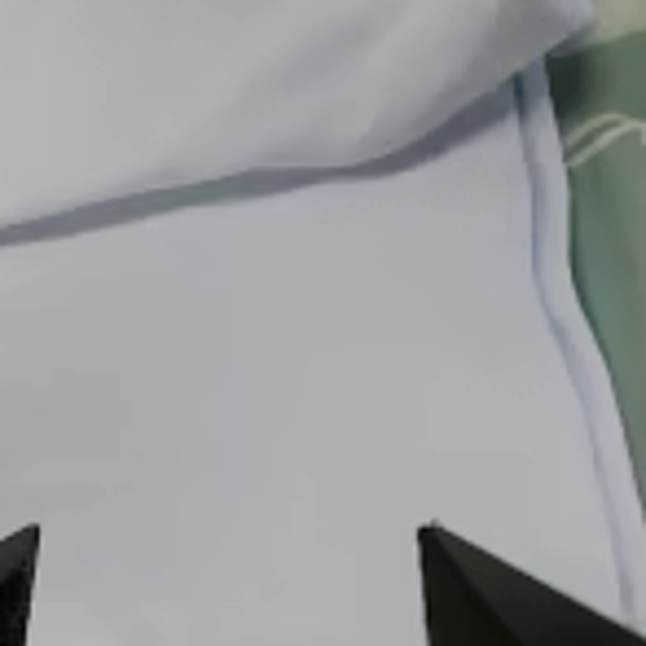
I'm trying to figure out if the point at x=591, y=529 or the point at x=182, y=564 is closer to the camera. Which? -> point at x=591, y=529
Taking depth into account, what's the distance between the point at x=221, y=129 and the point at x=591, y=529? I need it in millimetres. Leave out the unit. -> 144
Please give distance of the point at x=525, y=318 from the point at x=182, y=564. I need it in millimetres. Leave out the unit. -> 164
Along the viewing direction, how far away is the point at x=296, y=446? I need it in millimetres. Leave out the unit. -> 301
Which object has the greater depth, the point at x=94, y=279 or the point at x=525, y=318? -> point at x=94, y=279
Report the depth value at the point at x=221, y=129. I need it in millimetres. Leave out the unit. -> 283
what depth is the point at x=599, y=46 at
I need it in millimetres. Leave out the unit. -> 220
